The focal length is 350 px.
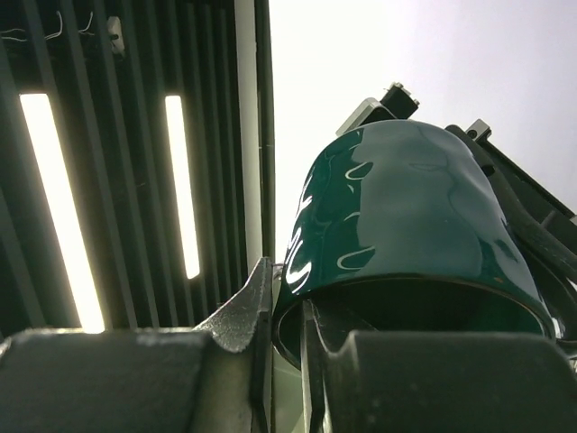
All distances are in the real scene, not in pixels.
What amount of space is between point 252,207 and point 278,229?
181.1 cm

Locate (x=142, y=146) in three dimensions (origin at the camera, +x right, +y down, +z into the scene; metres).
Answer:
(-0.765, -0.378, 1.804)

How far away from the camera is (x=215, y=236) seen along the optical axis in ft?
8.699

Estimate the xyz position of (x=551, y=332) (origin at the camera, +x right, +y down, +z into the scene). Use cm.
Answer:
(7.1, 3.1, 9.6)

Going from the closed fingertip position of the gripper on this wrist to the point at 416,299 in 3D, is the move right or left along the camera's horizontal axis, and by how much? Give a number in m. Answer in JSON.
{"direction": "right", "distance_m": 0.054}

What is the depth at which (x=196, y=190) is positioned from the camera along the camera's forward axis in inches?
90.53

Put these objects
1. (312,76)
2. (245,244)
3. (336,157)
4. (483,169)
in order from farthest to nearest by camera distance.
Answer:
(245,244)
(312,76)
(483,169)
(336,157)

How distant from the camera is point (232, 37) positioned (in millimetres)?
2227

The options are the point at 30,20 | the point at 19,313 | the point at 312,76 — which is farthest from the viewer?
the point at 19,313

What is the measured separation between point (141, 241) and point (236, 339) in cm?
197.2

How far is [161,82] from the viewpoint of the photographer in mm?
1816

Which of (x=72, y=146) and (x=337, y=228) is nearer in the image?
(x=337, y=228)

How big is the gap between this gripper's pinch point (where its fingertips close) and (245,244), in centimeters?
283.8

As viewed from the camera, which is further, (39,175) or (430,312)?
(39,175)

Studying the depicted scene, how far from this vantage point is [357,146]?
0.431ft

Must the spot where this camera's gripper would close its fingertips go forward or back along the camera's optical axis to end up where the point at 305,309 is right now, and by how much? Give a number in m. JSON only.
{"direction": "back", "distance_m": 0.057}

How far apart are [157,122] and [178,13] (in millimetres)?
608

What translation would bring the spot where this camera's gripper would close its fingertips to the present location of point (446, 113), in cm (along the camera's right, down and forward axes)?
(31.5, -23.6, 56.1)

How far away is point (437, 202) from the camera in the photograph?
0.103m

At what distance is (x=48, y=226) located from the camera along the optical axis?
1494mm

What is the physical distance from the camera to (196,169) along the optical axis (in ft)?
7.347

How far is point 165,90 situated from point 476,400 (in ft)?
7.008

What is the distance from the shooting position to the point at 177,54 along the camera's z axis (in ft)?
6.115

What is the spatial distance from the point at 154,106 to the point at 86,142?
415mm

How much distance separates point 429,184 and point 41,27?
1.846 m

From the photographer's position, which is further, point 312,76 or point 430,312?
point 312,76

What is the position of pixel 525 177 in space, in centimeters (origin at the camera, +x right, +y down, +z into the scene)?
(13.5, -2.5, 20.2)
